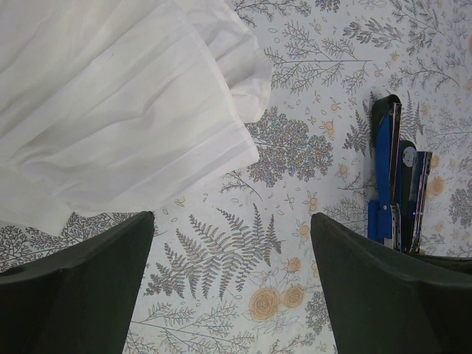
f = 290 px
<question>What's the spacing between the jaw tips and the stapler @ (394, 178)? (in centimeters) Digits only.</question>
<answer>30</answer>
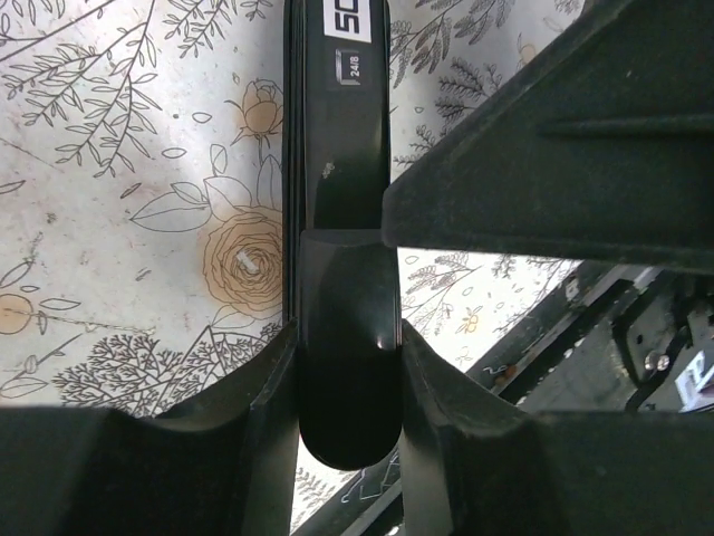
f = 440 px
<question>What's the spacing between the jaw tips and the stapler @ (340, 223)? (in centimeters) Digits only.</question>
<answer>4</answer>
